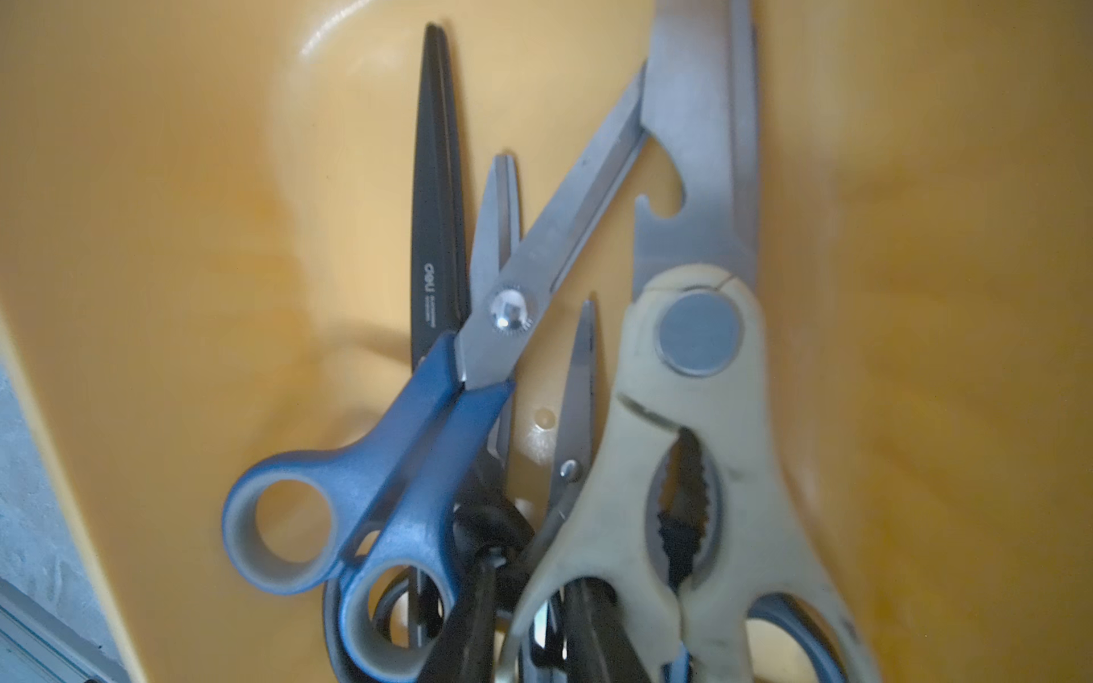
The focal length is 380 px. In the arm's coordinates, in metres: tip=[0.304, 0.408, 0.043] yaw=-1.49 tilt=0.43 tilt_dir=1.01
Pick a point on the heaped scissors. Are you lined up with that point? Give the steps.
Heaped scissors: at (692, 363)
Spot straight below the gripper: (535, 574)
Gap right in the picture ~ 0.031 m
Gap up in the picture ~ 0.053 m
Picture right, in the arm's axes = (cos(yaw), sin(yaw)) = (cos(-1.49), sin(-1.49)) = (0.081, -0.997)
Picture up, in the arm's axes = (-sin(yaw), cos(yaw)) = (0.997, 0.081)
Move = gap right * picture right + gap up * picture up = 0.031 * (0.081, -0.997) + 0.053 * (0.997, 0.081) = (0.055, -0.027) m
Goal = tip + move = (0.304, 0.408) + (0.055, -0.027) = (0.359, 0.381) m
Length of the move = sqrt(0.055**2 + (-0.027)**2) = 0.061 m
Lined up (within 0.02 m)? 0.061 >= 0.02, so no
